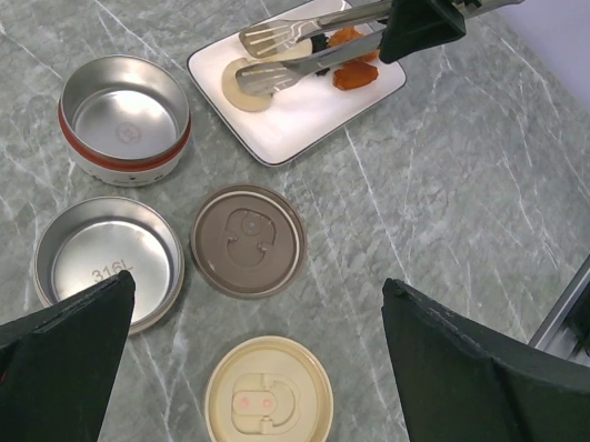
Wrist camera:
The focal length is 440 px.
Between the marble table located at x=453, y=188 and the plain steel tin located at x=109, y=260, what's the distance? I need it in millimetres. 416
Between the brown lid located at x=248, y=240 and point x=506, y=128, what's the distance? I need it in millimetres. 431
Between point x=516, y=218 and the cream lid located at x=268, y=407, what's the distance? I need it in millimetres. 408
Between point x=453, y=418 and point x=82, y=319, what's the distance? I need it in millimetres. 91
